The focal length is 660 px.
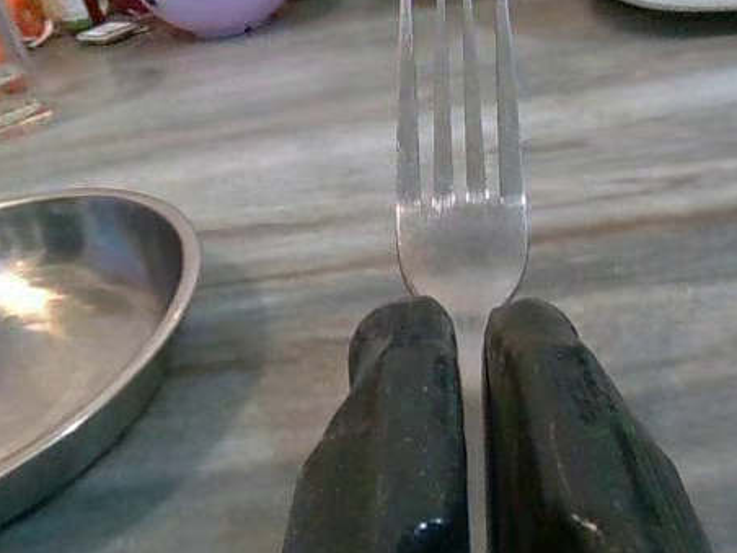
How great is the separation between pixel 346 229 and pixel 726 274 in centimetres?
13.2

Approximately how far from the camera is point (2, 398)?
20.8 cm

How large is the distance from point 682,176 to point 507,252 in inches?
5.97

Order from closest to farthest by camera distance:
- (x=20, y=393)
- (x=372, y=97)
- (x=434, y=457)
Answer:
(x=434, y=457)
(x=20, y=393)
(x=372, y=97)

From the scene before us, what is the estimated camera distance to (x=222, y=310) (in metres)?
0.22

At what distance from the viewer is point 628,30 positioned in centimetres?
38.2

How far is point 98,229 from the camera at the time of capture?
0.23 metres

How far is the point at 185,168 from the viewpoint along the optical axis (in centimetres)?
33.2

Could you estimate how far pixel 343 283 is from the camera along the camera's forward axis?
22.4cm

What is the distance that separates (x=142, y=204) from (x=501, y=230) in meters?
0.14

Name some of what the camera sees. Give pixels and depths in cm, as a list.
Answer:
- silver fork [462, 194]: 13.3 cm
- plate [20, 356]: 22.0 cm

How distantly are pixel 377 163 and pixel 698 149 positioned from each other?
0.13 m

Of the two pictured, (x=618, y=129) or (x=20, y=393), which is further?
(x=618, y=129)

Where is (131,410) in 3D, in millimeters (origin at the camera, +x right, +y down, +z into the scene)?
(-60, 34, 176)

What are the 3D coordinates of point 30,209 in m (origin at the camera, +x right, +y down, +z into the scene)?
(-0.115, -0.023, 0.240)

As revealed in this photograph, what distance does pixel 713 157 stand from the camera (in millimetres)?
247

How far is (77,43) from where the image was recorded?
588mm

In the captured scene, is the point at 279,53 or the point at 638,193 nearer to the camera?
the point at 638,193
